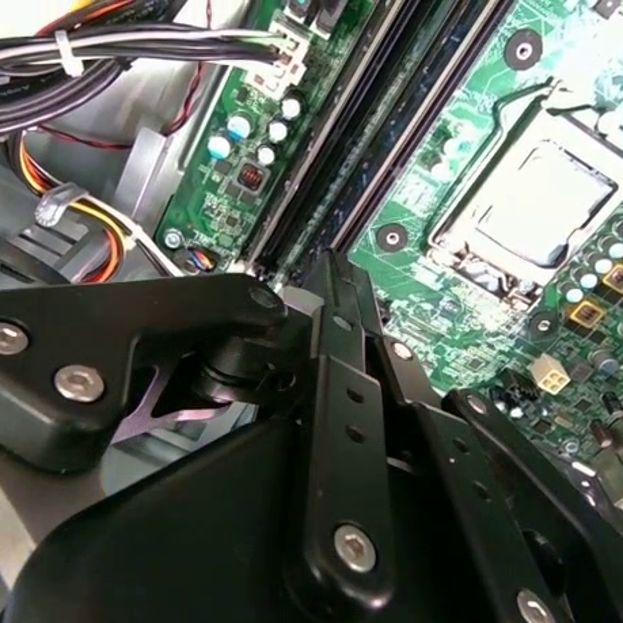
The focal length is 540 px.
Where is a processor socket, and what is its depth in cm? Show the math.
Location: (553, 175)
Edge pixels: (485, 288), (591, 108)
Apparent size = √((591 - 485)² + (288 - 108)²) = 209 px
Physical size ≈ 7.2 cm
Distance from the camera = focal length × physical size / apparent size = 540 × 7.2 / 209 = 18.6 cm
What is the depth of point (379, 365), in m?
0.12
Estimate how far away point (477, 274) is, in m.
0.21
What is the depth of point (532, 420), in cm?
24.9
